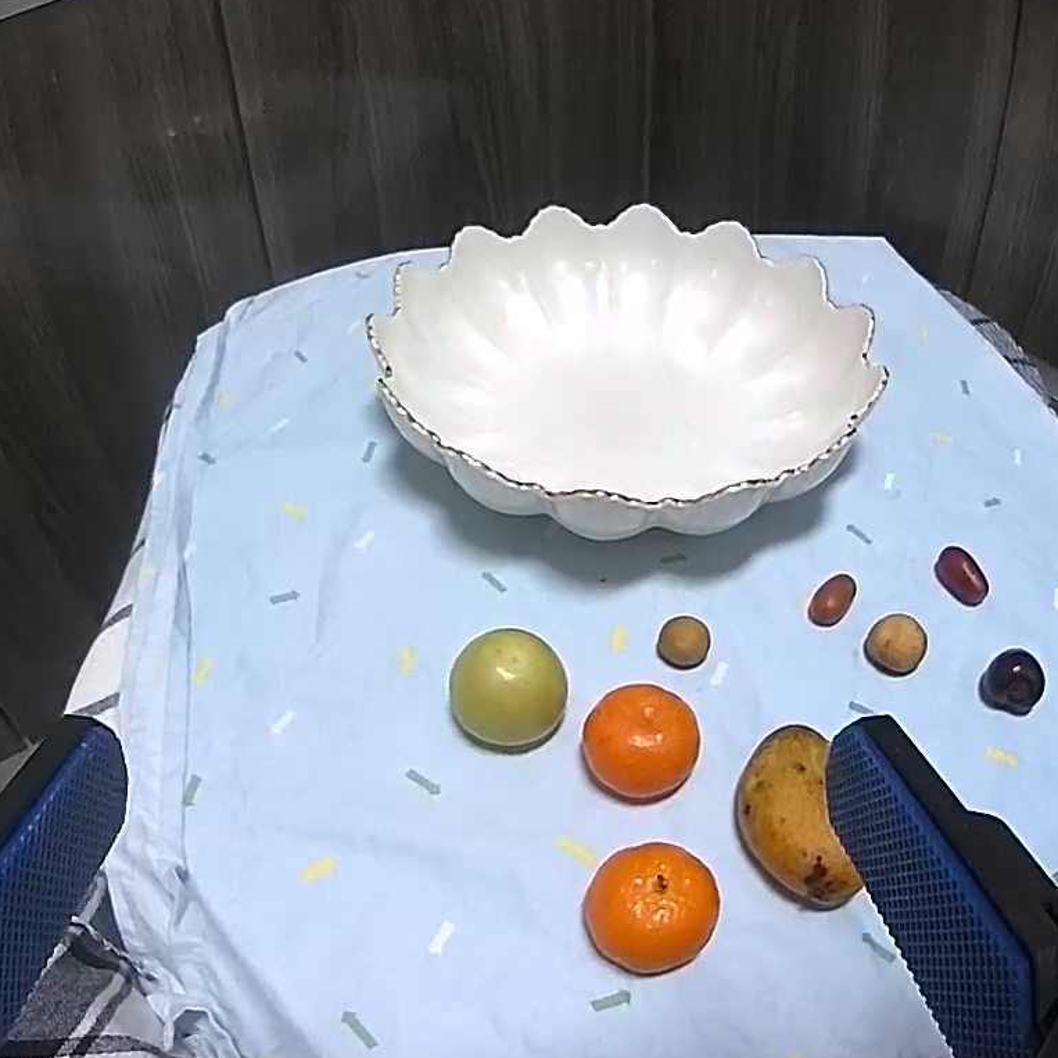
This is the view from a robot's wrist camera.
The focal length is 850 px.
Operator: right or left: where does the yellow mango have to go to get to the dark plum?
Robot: right
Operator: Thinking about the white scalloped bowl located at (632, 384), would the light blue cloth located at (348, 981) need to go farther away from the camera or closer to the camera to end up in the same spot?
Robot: farther
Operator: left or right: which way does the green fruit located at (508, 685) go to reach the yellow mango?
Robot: right
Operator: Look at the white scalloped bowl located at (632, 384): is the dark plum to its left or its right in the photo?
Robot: right
